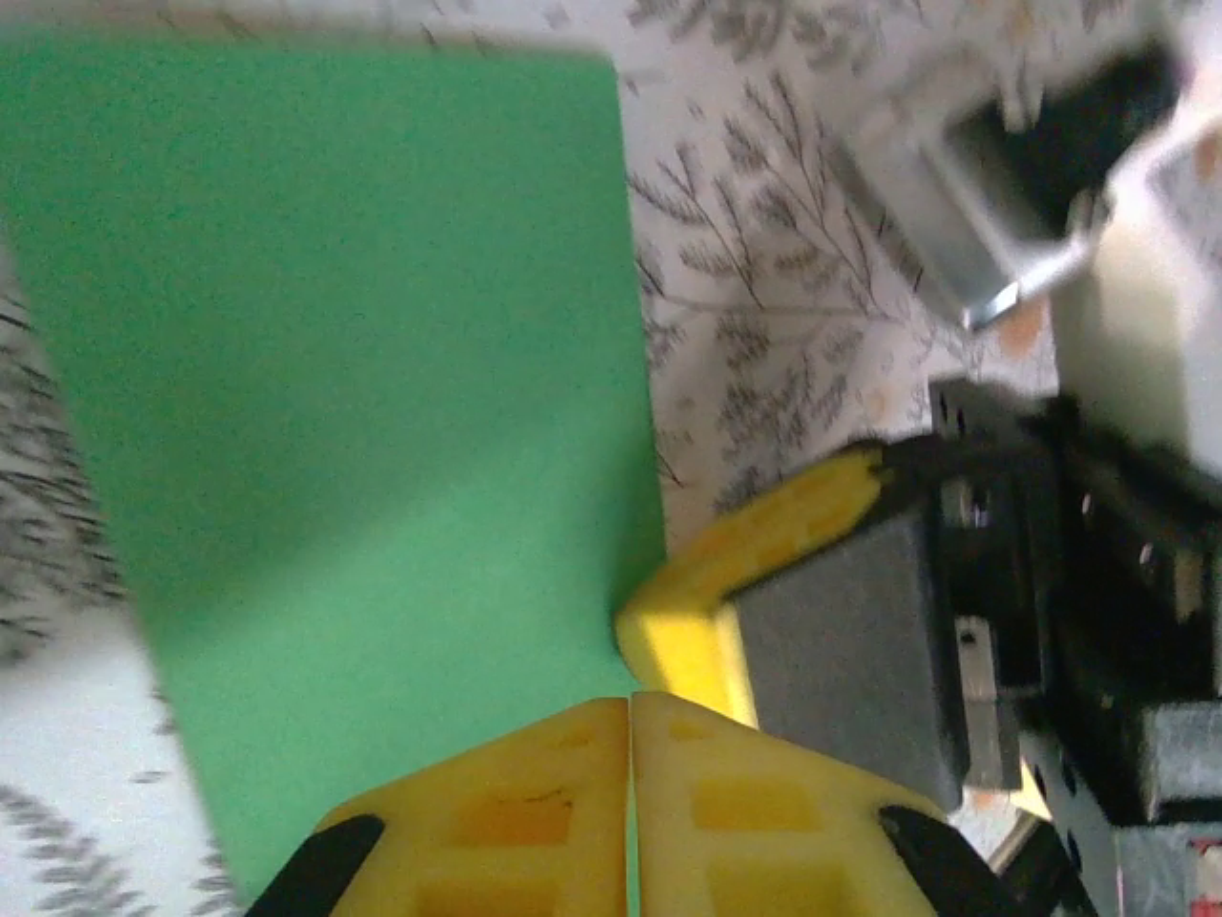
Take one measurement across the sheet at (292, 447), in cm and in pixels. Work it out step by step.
Physical size ≈ 9.7 cm
Endpoints: (88, 470), (648, 409)
Apparent size = √((648 − 88)² + (470 − 409)²) = 563 px
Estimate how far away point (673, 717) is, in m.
0.08
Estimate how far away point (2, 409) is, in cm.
8.9
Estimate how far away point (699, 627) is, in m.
0.13
